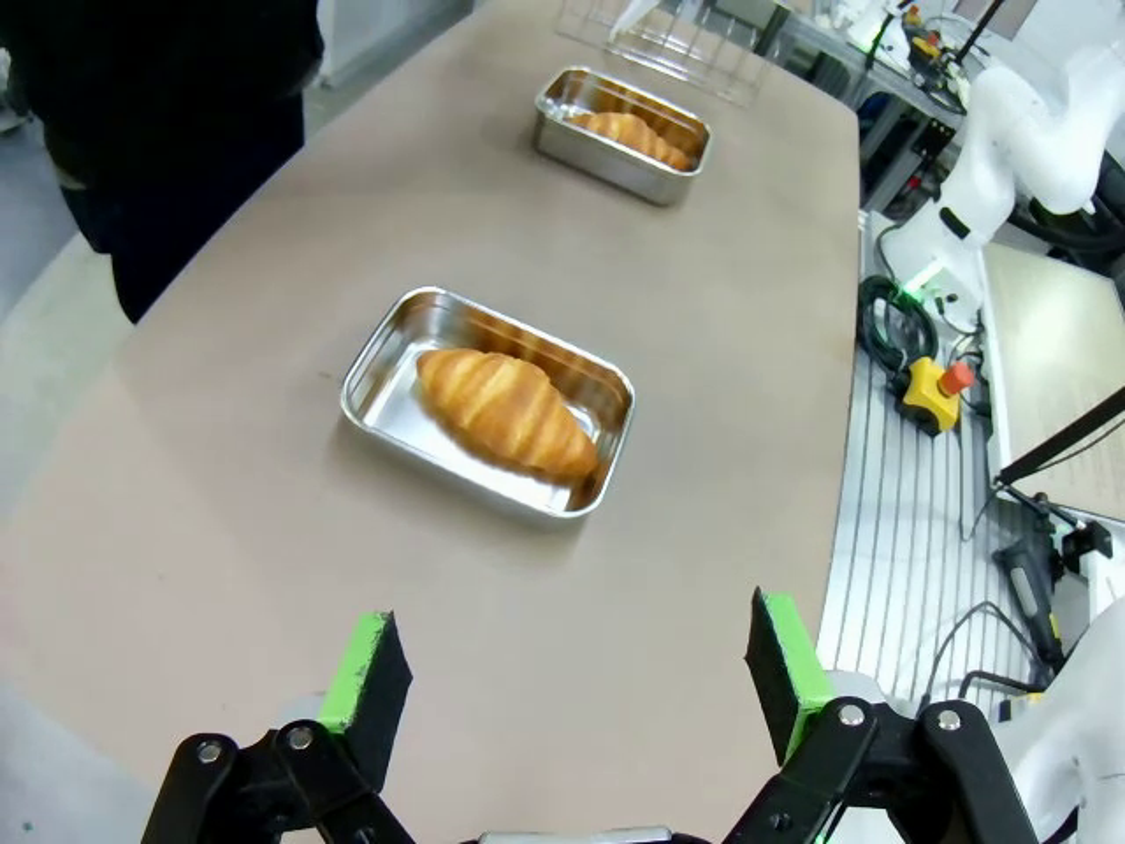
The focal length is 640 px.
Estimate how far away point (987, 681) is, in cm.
62.1
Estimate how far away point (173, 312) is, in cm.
44.4
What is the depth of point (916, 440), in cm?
78.8
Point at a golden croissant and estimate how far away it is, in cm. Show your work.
Location: (501, 405)
Opposite edges: (420, 383), (586, 435)
Apparent size = √((586 - 420)² + (435 - 383)²) = 174 px
True size ≈ 12.6 cm
Distance = focal length × true size / apparent size = 640 × 12.6 / 174 = 46.3 cm
